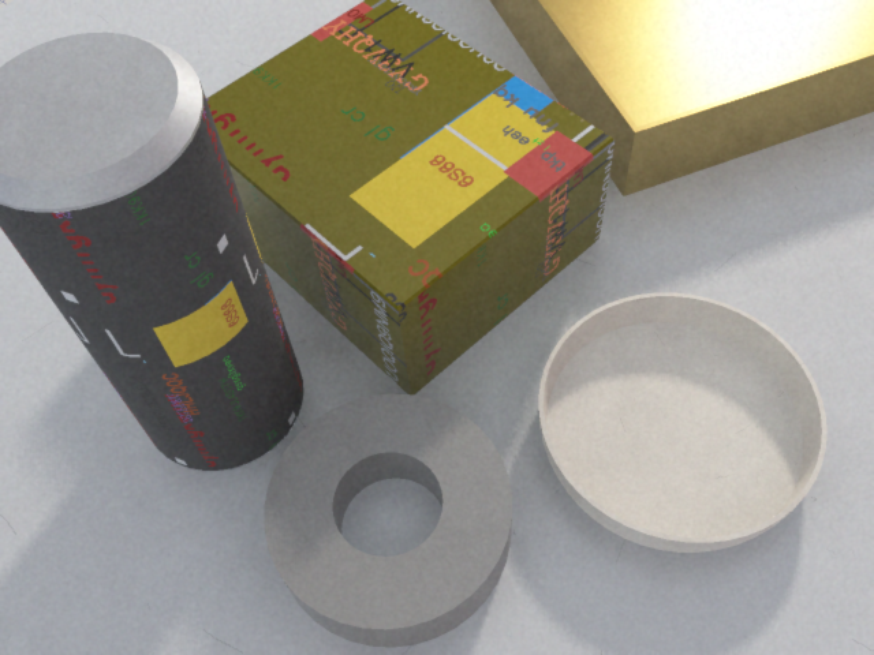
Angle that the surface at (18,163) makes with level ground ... 0 degrees
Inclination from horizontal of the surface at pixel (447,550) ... 0 degrees
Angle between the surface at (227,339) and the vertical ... 0 degrees
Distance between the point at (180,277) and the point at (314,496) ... 3 inches
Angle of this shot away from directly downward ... 34 degrees
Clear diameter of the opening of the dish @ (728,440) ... 3 inches
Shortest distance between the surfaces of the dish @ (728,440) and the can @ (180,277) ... 3 inches
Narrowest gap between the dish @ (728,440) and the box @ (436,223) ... 1 inch
